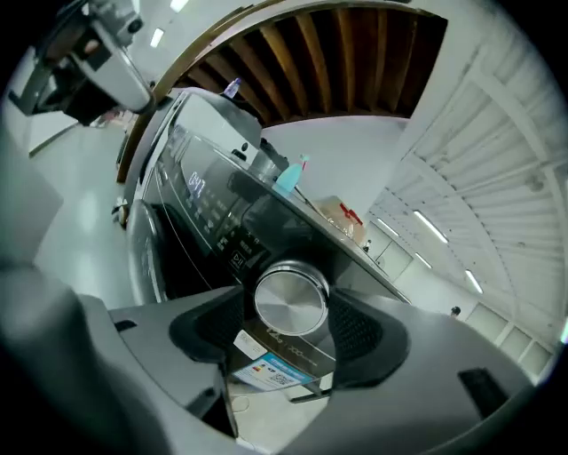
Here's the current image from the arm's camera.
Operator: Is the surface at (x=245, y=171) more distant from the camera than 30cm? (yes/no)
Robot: No
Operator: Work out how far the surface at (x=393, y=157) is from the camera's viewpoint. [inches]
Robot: Roughly 54.5in
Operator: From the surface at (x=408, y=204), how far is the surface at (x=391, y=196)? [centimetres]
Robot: Roughly 54.1cm
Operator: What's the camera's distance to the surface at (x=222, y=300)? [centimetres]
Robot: Roughly 6.5cm
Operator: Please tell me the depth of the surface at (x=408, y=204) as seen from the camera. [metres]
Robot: Roughly 2.847m
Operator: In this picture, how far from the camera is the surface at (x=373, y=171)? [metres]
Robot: Roughly 1.418m
